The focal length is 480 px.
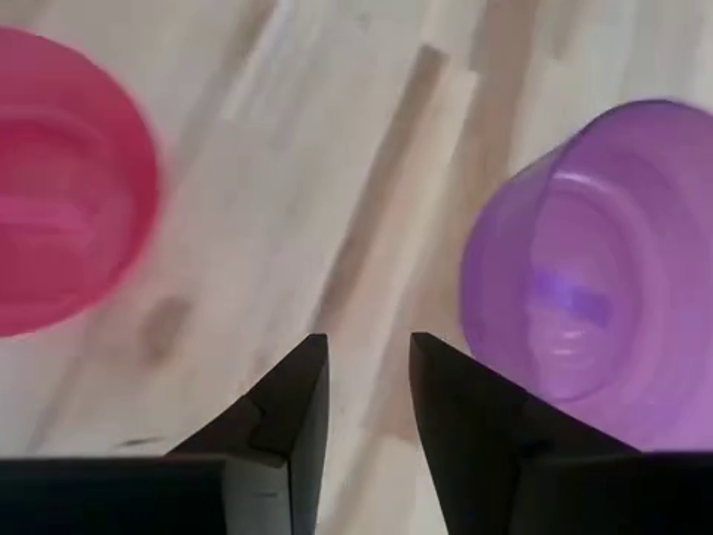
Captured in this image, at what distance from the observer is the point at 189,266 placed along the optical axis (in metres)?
0.229

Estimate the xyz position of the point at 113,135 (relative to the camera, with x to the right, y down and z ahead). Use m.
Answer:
(-0.110, -0.059, 0.211)

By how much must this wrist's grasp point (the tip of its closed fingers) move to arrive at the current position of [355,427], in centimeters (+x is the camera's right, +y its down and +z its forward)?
(-0.6, 6.2, 13.6)

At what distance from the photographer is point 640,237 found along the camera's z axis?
18.6 centimetres

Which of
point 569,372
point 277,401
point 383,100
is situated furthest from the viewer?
point 383,100

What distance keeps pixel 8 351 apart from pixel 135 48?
0.157 m

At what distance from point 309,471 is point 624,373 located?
0.158 m

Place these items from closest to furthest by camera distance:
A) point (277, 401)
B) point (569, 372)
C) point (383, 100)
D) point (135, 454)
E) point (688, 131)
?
point (277, 401) → point (688, 131) → point (569, 372) → point (135, 454) → point (383, 100)

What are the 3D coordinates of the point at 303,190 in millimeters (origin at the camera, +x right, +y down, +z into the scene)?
(-29, -41, 257)

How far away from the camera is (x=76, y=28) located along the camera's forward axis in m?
0.229

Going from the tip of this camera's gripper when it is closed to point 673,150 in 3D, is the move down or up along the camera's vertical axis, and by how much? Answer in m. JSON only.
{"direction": "up", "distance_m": 0.058}

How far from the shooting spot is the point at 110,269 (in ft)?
0.695

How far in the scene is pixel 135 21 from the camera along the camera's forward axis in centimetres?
24.1

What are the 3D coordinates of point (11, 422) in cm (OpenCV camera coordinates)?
(-14.4, 6.5, 19.1)

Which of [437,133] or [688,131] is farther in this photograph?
[437,133]

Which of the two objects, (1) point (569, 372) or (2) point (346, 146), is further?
(2) point (346, 146)

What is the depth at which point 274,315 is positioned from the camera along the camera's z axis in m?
0.240

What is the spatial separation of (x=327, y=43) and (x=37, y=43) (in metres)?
0.151

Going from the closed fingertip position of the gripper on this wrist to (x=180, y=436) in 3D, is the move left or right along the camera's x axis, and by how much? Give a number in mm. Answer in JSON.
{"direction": "left", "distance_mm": 85}

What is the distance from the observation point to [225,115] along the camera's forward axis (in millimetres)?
249

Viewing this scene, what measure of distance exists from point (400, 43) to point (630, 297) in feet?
0.656

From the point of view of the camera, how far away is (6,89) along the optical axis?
199 mm

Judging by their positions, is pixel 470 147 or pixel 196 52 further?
pixel 470 147

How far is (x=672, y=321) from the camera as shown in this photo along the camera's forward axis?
191 millimetres

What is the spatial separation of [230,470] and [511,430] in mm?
42

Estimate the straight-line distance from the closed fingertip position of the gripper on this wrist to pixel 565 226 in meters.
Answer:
0.099

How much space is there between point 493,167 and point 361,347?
0.143 metres
